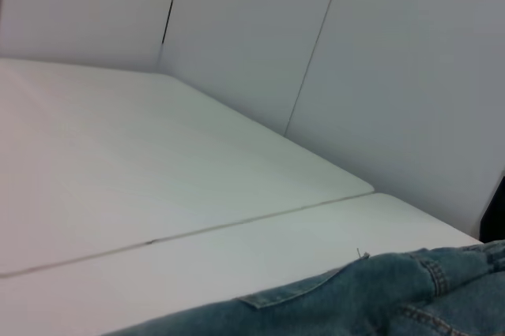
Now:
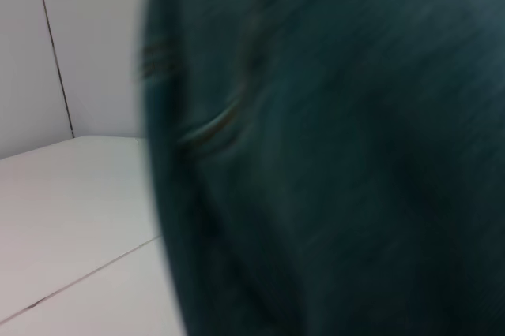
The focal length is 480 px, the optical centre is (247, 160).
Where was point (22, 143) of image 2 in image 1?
[114, 60]
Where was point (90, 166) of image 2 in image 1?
[177, 115]
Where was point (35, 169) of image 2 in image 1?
[127, 95]
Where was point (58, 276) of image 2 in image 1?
[168, 223]
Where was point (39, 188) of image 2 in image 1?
[134, 118]
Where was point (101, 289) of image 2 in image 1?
[208, 255]
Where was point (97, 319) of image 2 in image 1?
[209, 283]
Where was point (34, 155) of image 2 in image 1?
[122, 77]
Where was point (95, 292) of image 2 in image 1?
[203, 255]
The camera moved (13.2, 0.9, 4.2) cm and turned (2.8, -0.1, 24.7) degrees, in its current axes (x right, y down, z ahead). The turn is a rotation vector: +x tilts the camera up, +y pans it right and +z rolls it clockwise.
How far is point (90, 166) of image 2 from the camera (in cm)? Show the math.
Match in image 1: (177, 115)
Lens distortion: small
With the camera's turn undone = (177, 115) rotated by (-2.8, 0.1, -24.7) degrees = (171, 171)
Shift in x = 171 - 90 = 81 px
Pixels from centre = 171 - 247 = -76 px
Depth = (focal length × move right - pixels from centre × move ahead) / shift = (480 × 13.2 - (-76) × 4.2) / 81 = (6336 - (-319.2)) / 81 = 6655.2 / 81 = 82.2 cm
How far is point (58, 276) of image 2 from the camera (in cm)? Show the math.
Match in image 1: (168, 223)
Lens distortion: small
With the camera's turn undone = (168, 223) rotated by (-2.8, 0.1, -24.7) degrees = (207, 274)
Shift in x = 207 - 58 = 149 px
Pixels from centre = 207 - 247 = -40 px
Depth = (focal length × move right - pixels from centre × move ahead) / shift = (480 × 13.2 - (-40) × 4.2) / 149 = (6336 - (-168)) / 149 = 6504 / 149 = 43.7 cm
